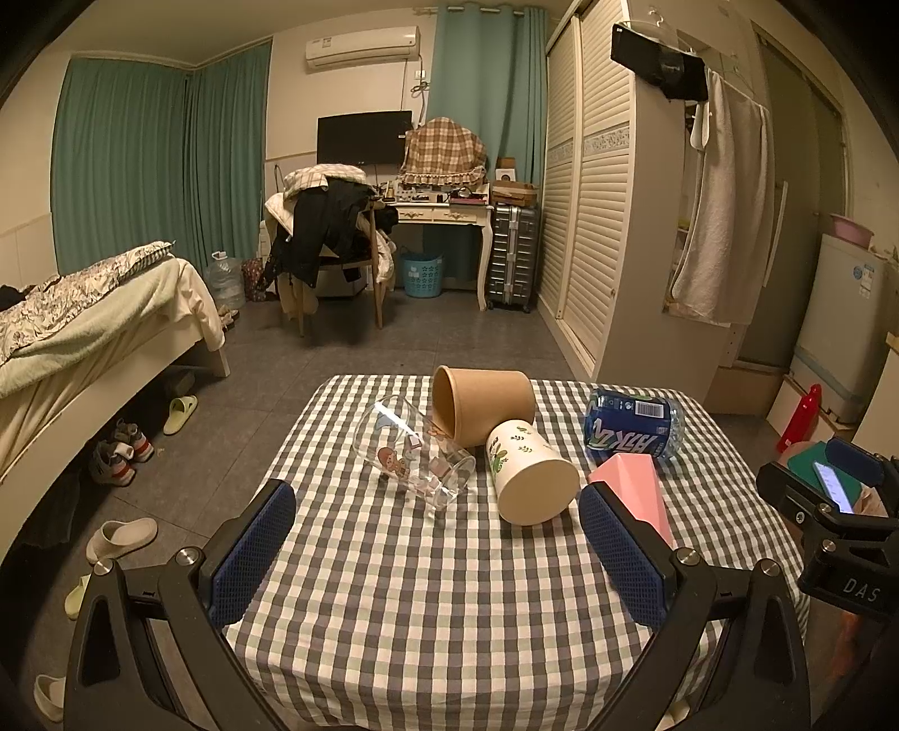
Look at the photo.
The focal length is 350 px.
how wide the brown paper cup at (x=472, y=402) is?
73 millimetres or so.
Find the distance between the white paper cup at (x=535, y=483) and the camera.
254 millimetres.
Report the longest visible dimension of the brown paper cup at (x=472, y=402).
close to 112 millimetres
Calculate the distance from the brown paper cup at (x=472, y=402) to the white paper cup at (x=535, y=483).
Roughly 98 millimetres in a straight line.
Guess how far the blue bottle is from the lens.
Roughly 317 millimetres from the viewpoint.
